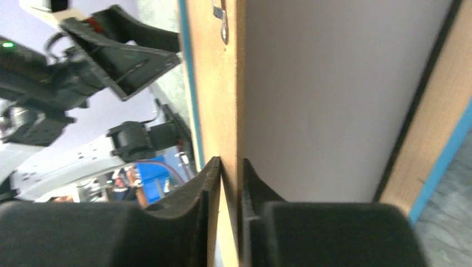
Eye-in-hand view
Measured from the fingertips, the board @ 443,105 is 11 centimetres away.
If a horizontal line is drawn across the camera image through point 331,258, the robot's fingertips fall above it.
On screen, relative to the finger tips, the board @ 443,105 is higher.
